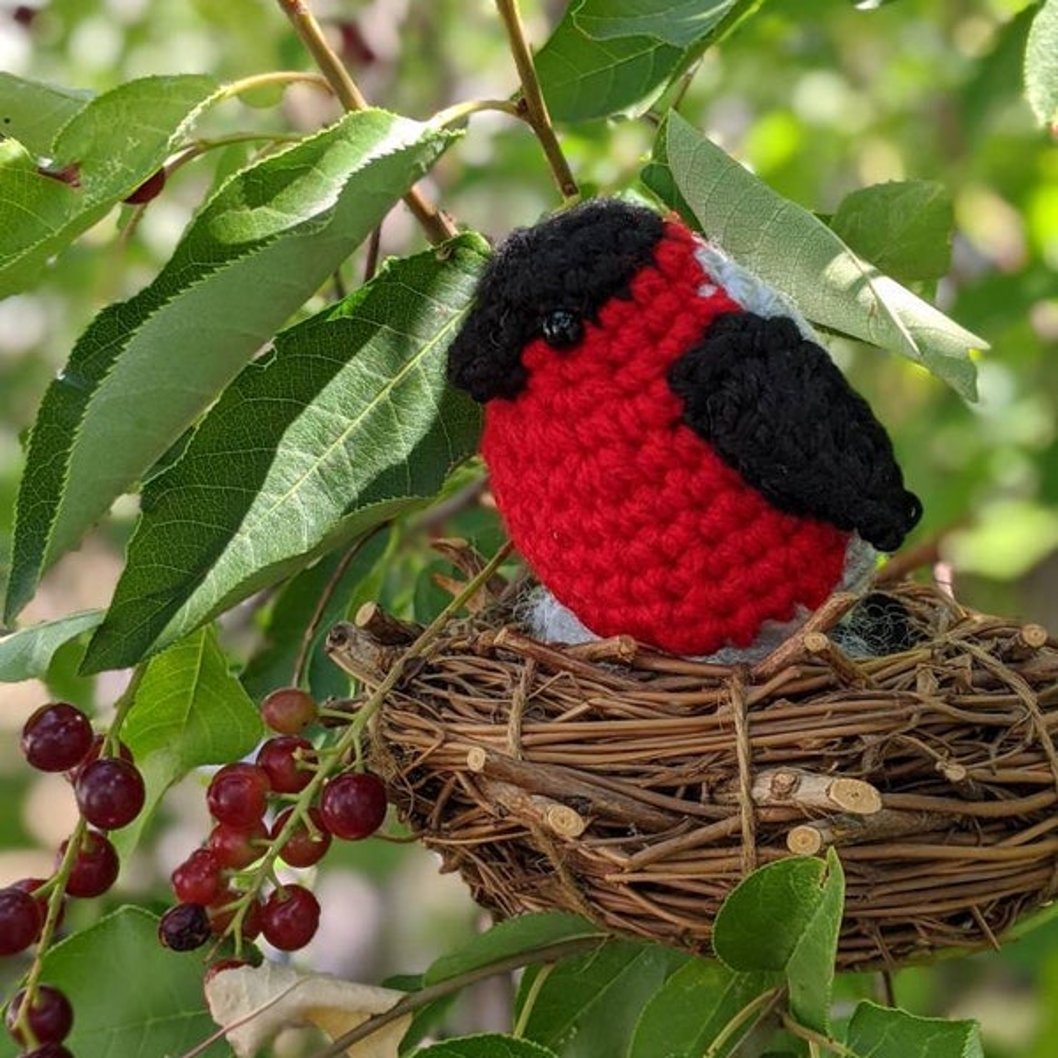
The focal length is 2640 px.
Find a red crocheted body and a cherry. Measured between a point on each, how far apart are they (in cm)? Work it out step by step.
Red crocheted body: at (648, 482), depth: about 31.3 cm
Cherry: at (110, 792), depth: about 32.1 cm
Difference across the image: about 7.5 cm
Depth difference = 32.1 - 31.3 = 0.8 cm
Total distance = sqrt(difference across the image^2 + depth difference^2) = sqrt(7.5^2 + 0.8^2) = 7.5 cm
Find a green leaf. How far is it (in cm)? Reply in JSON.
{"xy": [201, 323], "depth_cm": 29.6}
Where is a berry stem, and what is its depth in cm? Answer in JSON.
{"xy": [353, 741], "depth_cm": 32.1}
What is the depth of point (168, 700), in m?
0.35
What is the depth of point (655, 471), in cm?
31.3
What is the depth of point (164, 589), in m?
0.30
